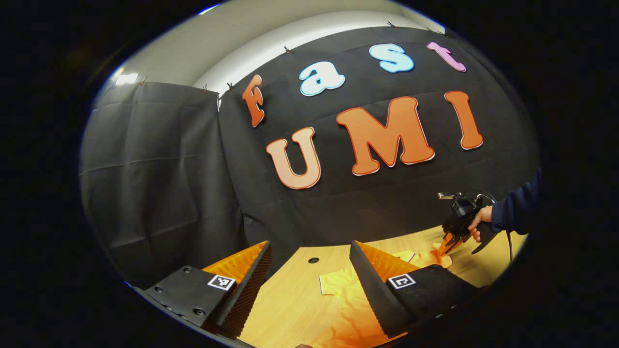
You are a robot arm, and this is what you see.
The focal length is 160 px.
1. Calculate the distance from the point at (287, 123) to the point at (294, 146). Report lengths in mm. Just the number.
152
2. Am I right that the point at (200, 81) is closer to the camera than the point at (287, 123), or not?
no
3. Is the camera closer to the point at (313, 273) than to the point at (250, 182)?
yes
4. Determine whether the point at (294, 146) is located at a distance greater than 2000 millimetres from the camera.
no
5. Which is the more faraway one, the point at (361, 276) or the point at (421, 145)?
point at (421, 145)
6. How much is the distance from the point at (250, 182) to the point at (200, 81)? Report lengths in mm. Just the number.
1610
